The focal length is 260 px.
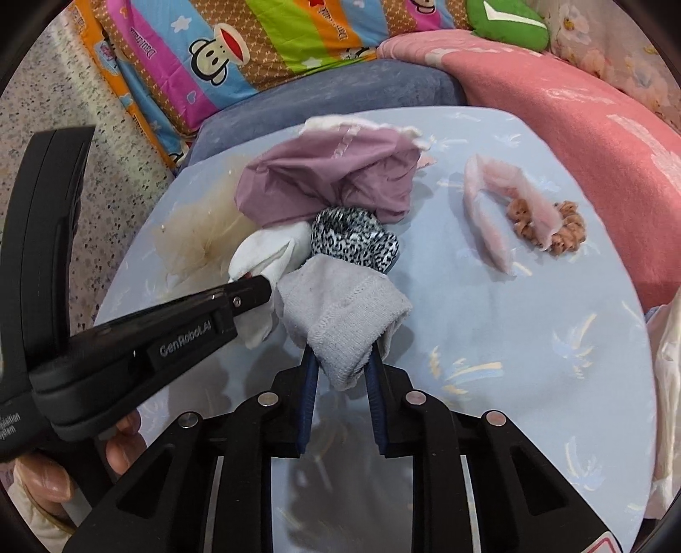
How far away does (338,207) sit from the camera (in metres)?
0.196

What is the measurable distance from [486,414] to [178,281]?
29.4 cm

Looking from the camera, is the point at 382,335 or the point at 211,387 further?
the point at 211,387

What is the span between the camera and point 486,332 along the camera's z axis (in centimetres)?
14.7

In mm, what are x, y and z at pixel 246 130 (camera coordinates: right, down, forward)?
(-211, -342, 481)

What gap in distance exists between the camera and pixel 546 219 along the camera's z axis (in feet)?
0.455

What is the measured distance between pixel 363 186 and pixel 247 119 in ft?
1.684

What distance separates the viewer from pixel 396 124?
0.310 metres

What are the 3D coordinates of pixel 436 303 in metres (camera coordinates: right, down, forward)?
(0.063, 0.011, 0.167)

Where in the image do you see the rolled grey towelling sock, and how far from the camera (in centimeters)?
(344, 314), 10.7 centimeters

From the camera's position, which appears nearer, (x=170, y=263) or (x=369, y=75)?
(x=170, y=263)

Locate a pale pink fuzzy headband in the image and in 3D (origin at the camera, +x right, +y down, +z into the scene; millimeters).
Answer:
(489, 221), at (98, -43, 153)

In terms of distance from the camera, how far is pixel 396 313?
111 millimetres

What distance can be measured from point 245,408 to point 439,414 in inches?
2.31

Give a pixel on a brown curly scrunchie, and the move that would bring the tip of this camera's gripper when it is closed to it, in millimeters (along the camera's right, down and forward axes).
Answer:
(566,229), offset (184, -83, 26)

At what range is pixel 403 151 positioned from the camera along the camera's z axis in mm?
160

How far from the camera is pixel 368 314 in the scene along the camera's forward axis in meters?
0.108

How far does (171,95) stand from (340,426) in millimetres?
958

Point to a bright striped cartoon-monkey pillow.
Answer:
(272, 38)

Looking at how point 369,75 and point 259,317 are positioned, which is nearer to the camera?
point 259,317

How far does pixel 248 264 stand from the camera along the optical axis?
169 millimetres
